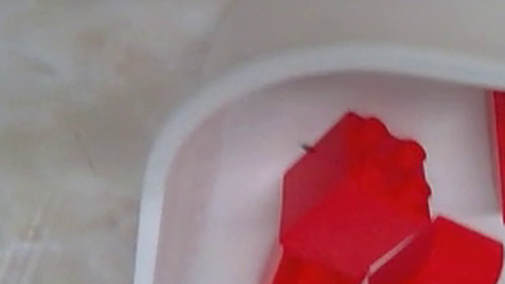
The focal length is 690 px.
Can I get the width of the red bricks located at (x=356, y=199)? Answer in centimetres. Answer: approx. 5.4 cm
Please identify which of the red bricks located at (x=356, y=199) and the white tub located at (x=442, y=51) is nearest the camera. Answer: the white tub
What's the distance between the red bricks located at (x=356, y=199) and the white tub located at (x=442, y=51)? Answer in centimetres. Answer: approx. 8.4 cm
